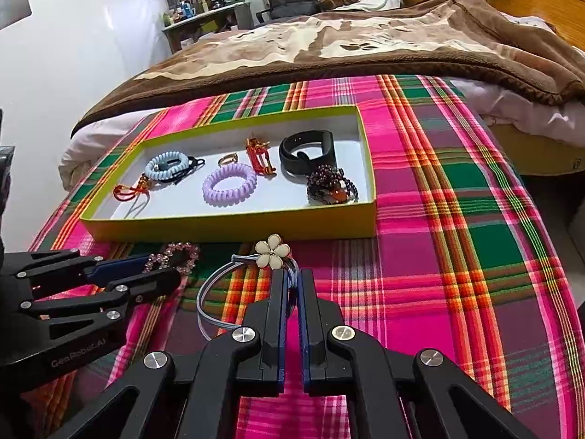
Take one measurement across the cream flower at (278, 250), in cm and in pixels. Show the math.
Physical size ≈ 1.5 cm
Edges: (257, 252), (290, 250)
Apparent size = √((290 - 257)² + (252 - 250)²) = 33 px
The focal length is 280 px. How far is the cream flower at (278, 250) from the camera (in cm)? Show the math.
Distance = focal length × physical size / apparent size = 280 × 1.5 / 33 = 12.7 cm
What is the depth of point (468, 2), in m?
1.058
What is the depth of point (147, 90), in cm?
76.0
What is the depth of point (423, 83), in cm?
36.1
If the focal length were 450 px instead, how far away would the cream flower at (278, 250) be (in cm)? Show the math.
Distance = focal length × physical size / apparent size = 450 × 1.5 / 33 = 20.5 cm
